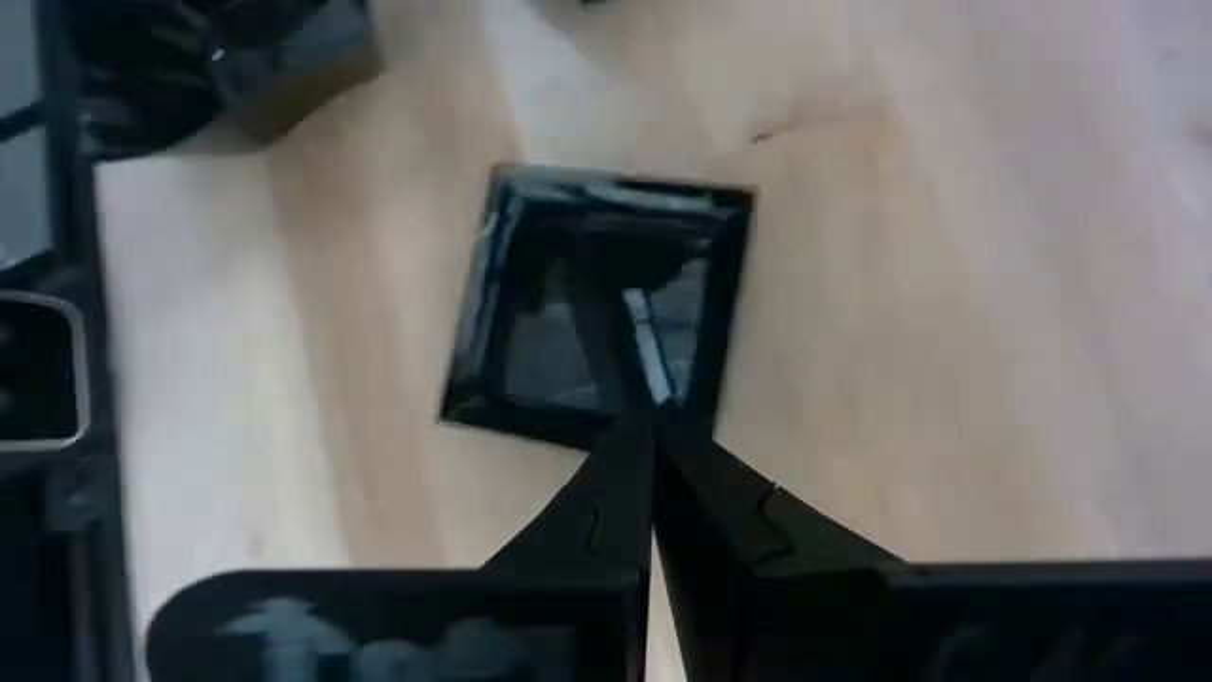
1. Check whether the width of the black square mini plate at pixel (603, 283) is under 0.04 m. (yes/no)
no
